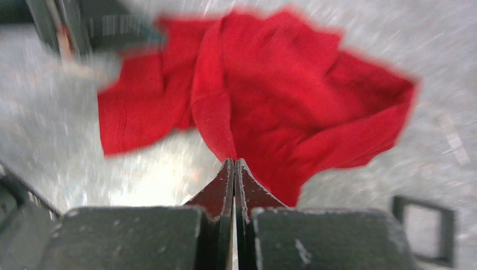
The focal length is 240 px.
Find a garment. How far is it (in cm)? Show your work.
Pixel: (292, 106)
Opposite edges: (123, 62), (396, 138)
Span in the image = sqrt((396 - 123)^2 + (138 - 62)^2) = 283 px
Physical span ≈ 35.0 cm
Distance = focal length * physical span / span in the image = 240 * 35.0 / 283 = 29.7 cm
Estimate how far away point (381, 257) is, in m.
0.03
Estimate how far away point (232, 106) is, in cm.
31.1
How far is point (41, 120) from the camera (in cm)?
32.1
